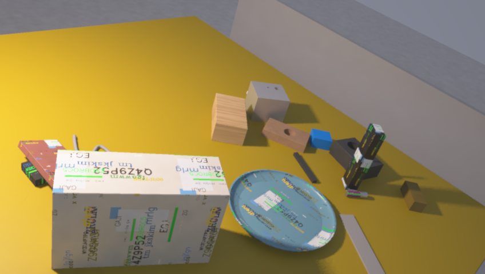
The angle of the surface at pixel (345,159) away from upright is 0°.
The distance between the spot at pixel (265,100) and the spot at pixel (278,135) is 97 mm.
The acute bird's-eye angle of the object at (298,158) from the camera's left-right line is 69°.
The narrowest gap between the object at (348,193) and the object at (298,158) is 65 mm.
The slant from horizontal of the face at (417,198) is 1°.
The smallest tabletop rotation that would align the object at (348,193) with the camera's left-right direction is 8°.
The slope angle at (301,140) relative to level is 2°.
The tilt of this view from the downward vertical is 56°.
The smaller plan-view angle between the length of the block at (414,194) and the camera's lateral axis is 89°.
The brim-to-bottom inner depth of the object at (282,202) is 12 mm.
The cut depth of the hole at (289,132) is 14 mm.
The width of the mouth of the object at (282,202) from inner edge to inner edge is 215 mm.
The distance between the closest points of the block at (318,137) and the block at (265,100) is 78 mm.
